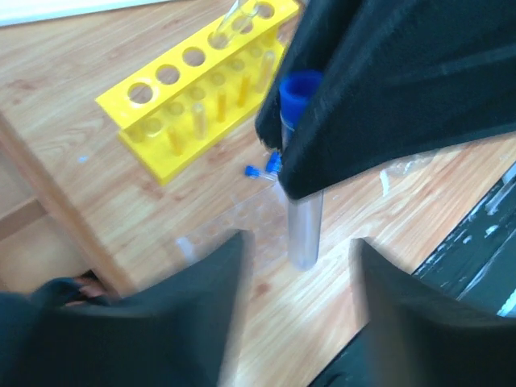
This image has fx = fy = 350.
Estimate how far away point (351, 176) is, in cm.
8.8
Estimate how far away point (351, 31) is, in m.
0.068
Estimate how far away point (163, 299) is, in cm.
7.7
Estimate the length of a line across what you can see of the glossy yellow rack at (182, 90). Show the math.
Physical span ≈ 22.7 cm
Edge pixels: (126, 144), (279, 43)
Span in the image = √((279 - 126)² + (144 - 43)²) = 183 px
